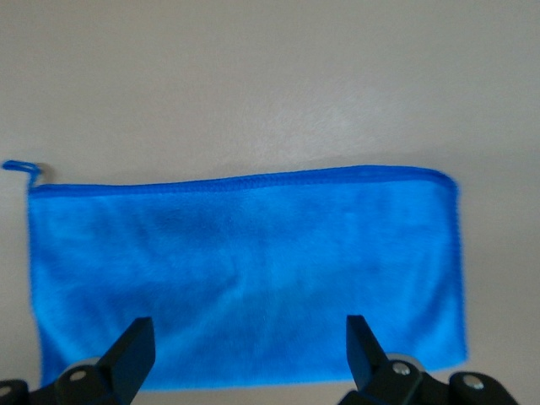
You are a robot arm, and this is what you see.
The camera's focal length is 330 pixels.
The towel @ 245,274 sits 22.6 cm from the camera.
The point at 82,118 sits 22.0 cm from the camera.
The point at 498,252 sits 22.9 cm from the camera.
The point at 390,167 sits 22.5 cm from the camera.
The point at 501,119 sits 22.4 cm from the camera.
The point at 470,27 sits 22.0 cm from the camera.
